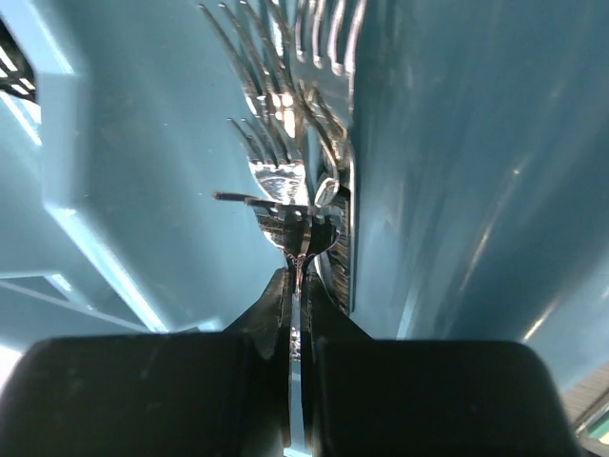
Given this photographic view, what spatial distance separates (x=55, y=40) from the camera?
0.095 m

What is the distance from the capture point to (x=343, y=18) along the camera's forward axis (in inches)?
4.70

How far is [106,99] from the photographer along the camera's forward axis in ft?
0.365

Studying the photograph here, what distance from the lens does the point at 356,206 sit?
177 mm

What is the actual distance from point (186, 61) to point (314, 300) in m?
0.091

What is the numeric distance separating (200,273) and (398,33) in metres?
0.135

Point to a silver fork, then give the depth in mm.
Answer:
[285, 211], 126 mm

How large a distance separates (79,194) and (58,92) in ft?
0.096

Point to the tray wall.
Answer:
(447, 143)

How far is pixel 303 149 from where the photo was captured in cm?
15.1

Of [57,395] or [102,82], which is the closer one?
[57,395]

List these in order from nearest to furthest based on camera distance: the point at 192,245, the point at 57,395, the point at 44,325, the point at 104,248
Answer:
the point at 57,395 → the point at 104,248 → the point at 192,245 → the point at 44,325

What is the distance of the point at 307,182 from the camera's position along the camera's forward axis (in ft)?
0.523

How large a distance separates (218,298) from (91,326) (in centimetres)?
13.9

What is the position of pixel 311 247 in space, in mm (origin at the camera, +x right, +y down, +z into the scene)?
(2, 7, 134)

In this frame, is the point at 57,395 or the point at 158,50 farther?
the point at 158,50

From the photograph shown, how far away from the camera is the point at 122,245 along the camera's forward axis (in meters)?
0.134

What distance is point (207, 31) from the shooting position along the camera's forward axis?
123mm

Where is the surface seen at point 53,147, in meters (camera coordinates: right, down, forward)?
(-0.075, -0.024, 0.110)
